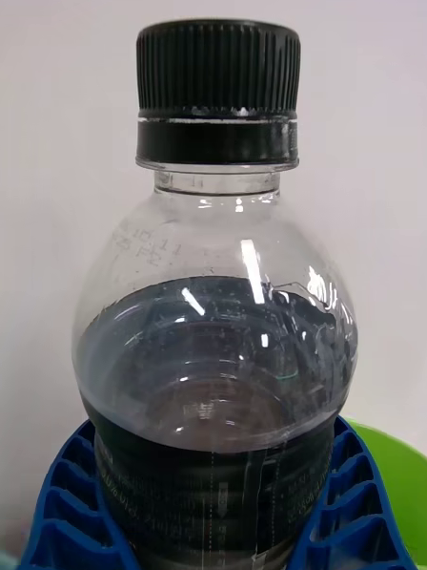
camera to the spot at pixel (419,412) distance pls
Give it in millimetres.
549 millimetres
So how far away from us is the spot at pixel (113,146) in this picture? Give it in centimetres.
24.7 centimetres
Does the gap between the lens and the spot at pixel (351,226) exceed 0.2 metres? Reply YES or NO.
YES
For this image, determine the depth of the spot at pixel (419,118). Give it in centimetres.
35.5 centimetres
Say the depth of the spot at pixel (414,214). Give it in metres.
0.378 metres
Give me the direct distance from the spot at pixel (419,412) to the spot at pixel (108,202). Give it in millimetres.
540 millimetres
